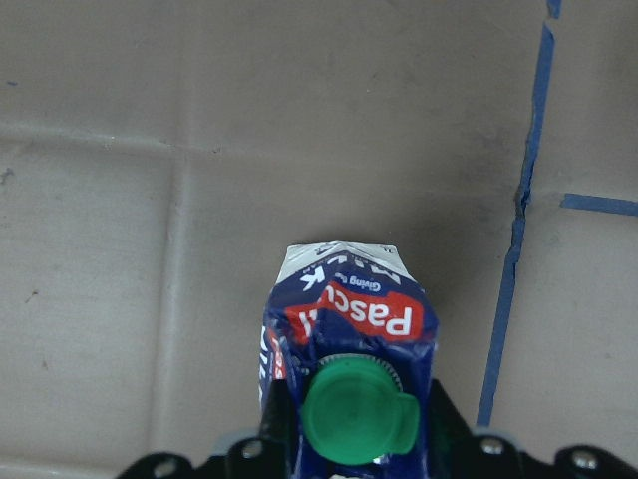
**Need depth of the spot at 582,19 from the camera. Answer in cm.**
31.3

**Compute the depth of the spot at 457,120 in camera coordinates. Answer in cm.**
31.8

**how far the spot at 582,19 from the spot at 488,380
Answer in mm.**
259

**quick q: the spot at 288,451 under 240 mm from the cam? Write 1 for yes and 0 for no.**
1

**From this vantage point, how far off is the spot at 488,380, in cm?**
33.8

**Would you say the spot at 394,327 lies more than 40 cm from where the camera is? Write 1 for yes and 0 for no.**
0

